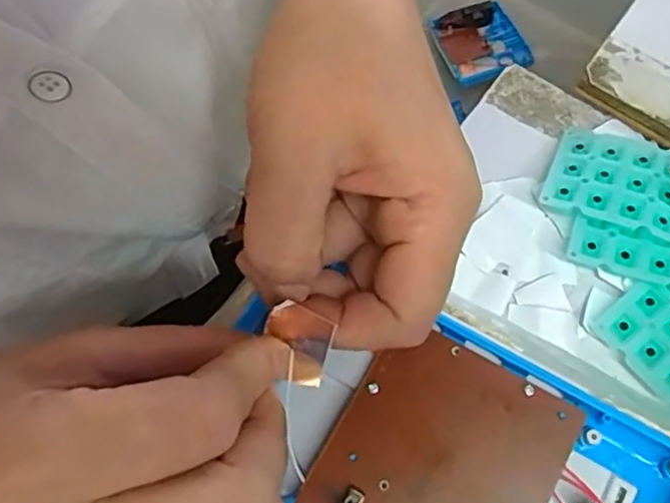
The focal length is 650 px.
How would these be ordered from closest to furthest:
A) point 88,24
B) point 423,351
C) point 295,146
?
point 295,146, point 88,24, point 423,351

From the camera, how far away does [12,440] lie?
151 mm

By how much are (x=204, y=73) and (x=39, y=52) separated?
0.176 feet

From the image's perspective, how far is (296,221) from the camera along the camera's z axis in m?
0.18

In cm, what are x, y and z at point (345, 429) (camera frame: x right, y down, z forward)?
(0.4, 6.0, 22.4)

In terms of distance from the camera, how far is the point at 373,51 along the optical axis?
0.612 feet

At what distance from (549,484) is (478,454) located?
0.083 feet

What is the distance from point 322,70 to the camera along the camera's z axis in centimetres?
18.2

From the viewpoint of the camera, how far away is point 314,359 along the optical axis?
0.21 meters

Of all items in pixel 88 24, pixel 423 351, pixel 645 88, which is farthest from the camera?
pixel 645 88

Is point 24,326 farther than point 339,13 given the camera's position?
Yes

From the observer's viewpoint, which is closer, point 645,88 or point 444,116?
point 444,116

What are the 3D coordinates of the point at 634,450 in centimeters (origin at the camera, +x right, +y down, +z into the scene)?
(10.2, 6.8, 21.2)

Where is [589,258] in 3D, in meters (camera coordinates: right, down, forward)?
(0.104, 0.003, 0.256)

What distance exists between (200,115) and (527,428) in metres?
0.16

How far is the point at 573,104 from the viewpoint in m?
0.30

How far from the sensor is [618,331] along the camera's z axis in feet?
0.83

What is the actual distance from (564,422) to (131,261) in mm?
178

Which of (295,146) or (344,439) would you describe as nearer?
(295,146)

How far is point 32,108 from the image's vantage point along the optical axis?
0.668 feet

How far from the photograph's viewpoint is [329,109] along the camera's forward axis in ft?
0.58

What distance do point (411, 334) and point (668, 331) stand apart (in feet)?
0.41

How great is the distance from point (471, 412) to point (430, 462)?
22mm
